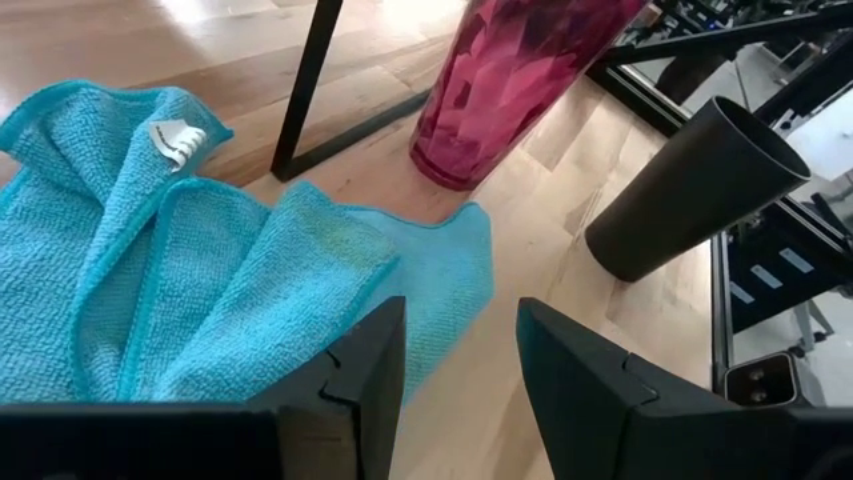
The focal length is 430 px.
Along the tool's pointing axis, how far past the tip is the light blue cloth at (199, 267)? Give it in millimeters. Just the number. 65
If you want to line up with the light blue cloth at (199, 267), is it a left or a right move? left
